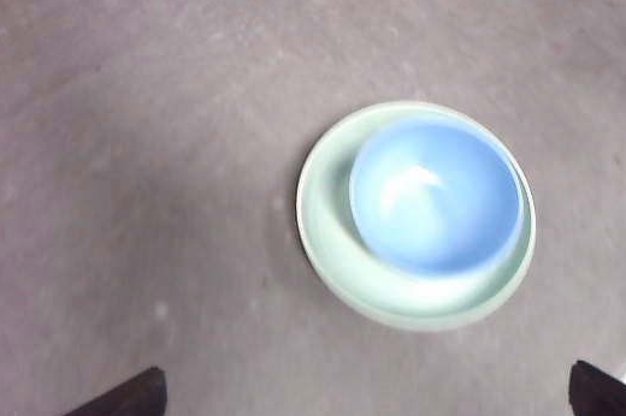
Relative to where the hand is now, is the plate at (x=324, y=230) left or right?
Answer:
left
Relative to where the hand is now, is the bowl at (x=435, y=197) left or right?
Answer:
right
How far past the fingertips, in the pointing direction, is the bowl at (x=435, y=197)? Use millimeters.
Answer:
349 mm
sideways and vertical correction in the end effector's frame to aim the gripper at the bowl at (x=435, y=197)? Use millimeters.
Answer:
55 mm right, 52 mm down
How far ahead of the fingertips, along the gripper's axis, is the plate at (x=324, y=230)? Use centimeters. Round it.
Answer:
32 cm
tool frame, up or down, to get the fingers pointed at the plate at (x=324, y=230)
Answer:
down
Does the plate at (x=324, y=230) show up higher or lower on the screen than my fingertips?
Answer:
higher
